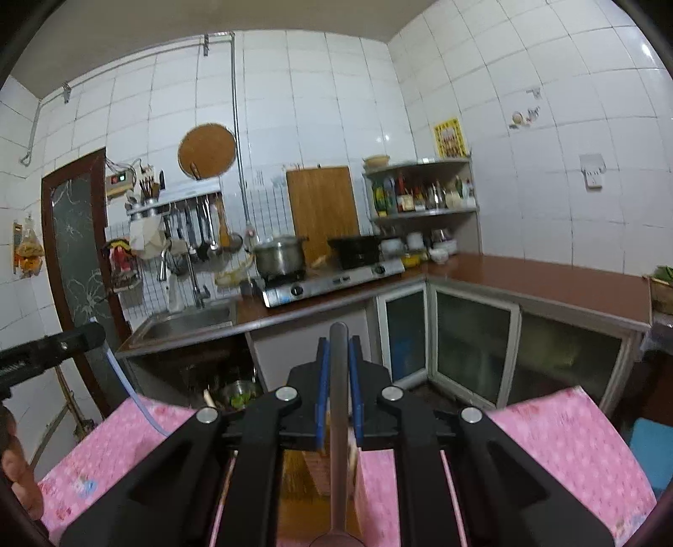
**What's the range from the camera to the surface at [412, 63] (centimeters)?**
151 centimetres

**Of the surface at [176, 333] and the surface at [245, 86], which is a longer way from the camera?**
the surface at [245, 86]

**Has the surface at [265, 191] got more than 100 centimetres of space between it and the camera? True or false?**
true

**Need the farther of the surface at [154, 262] and the surface at [387, 177] from the camera.**
the surface at [387, 177]

**Is the surface at [443, 397] less than 300 centimetres from the camera? True or false?**
true

